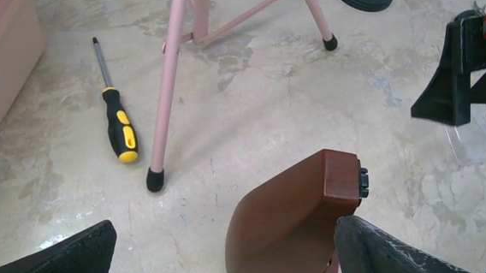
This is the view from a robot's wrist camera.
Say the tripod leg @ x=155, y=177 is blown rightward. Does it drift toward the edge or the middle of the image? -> The middle.
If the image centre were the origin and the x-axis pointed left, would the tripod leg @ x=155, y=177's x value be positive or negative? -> Positive.
